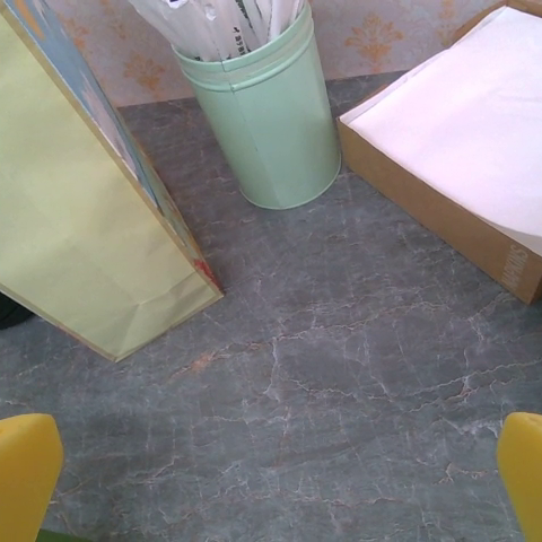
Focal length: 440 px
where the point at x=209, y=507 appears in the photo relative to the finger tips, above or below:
below
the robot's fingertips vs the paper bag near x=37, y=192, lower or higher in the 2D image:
lower
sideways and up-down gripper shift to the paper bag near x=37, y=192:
131mm to the left and 5mm up
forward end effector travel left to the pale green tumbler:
269mm
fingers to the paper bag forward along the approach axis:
164mm
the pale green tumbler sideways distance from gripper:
10mm to the left
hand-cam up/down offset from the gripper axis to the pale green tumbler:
41mm up
